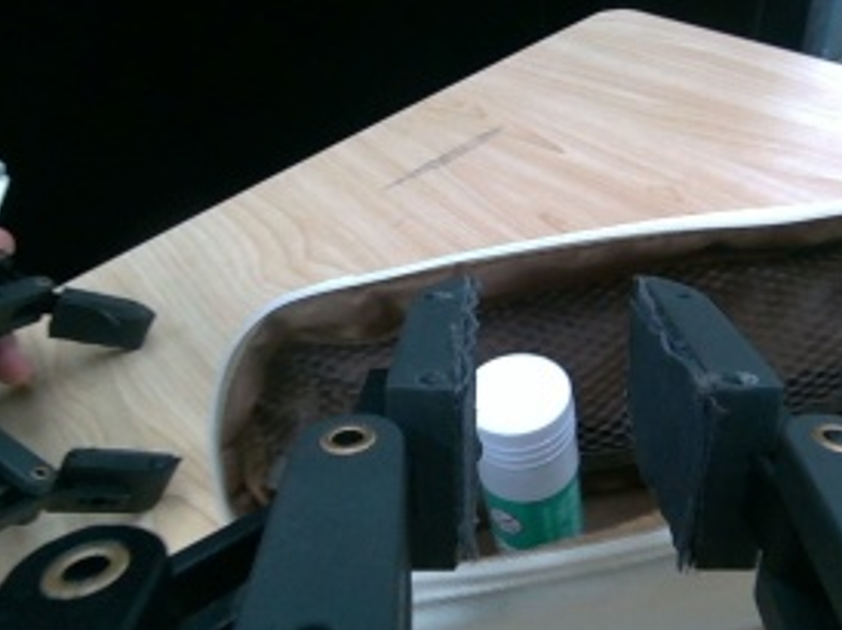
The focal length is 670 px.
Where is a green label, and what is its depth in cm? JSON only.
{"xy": [530, 523], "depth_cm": 15.1}
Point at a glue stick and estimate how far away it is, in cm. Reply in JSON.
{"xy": [527, 391], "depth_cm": 14.5}
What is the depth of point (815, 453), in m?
0.07
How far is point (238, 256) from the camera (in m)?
0.37
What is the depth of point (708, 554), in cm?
8.0
